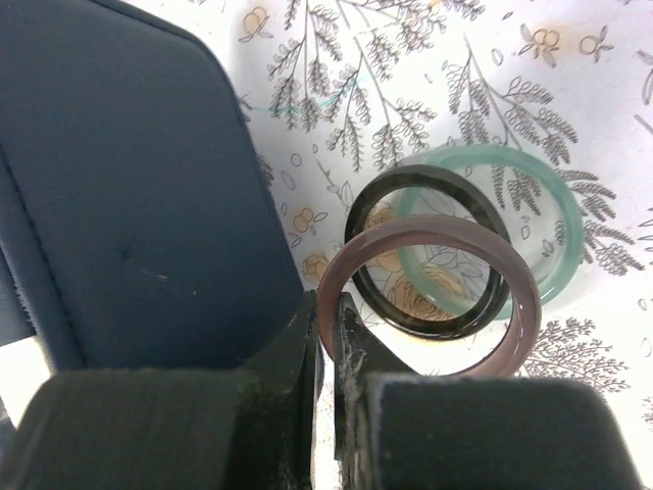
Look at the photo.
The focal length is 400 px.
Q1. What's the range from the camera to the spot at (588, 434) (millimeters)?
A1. Approximately 31 mm.

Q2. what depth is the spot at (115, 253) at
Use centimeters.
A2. Approximately 10.3 cm.

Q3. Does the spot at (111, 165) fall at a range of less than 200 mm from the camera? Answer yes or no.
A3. Yes.

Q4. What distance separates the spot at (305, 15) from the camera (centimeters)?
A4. Approximately 18.1 cm.

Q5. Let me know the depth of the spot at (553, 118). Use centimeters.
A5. Approximately 15.1 cm.

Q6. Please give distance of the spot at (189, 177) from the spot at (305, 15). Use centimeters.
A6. Approximately 10.3 cm.

